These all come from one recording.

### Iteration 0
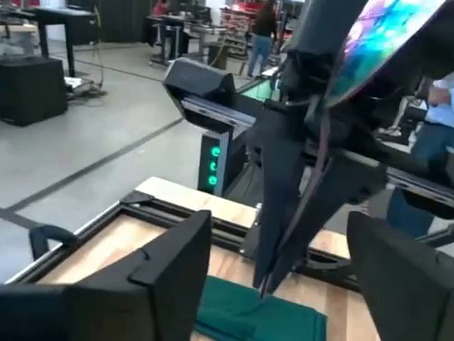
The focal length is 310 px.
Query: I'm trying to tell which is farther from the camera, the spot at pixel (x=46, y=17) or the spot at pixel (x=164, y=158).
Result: spot at pixel (x=46, y=17)
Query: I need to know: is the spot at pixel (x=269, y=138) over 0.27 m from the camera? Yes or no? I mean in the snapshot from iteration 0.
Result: no
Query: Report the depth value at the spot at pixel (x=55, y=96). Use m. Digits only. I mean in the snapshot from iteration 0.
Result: 3.11

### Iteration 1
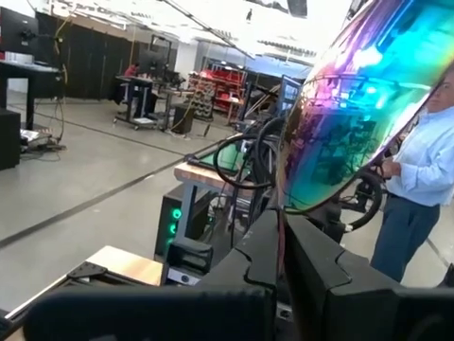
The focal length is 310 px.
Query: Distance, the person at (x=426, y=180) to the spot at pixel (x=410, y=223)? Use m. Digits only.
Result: 0.26
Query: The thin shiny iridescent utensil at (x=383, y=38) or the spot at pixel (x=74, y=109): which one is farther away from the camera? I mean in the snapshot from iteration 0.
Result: spot at pixel (x=74, y=109)
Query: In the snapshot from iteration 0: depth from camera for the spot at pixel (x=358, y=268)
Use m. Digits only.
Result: 0.09
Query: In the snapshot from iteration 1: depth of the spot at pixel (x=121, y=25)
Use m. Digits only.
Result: 4.84
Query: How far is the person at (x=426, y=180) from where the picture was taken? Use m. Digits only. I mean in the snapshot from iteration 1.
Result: 1.33
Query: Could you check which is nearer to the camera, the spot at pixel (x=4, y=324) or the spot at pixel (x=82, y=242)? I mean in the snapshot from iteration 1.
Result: spot at pixel (x=4, y=324)
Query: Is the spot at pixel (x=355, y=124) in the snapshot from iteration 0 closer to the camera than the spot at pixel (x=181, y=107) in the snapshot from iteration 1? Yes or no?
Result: yes
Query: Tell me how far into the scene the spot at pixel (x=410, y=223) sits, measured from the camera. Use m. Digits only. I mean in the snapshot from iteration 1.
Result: 1.45
